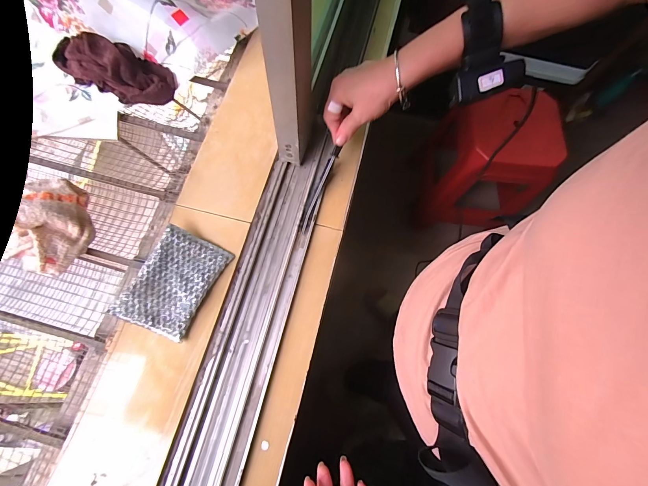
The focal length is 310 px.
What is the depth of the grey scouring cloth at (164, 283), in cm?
40.6
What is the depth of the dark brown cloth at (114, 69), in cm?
49.3
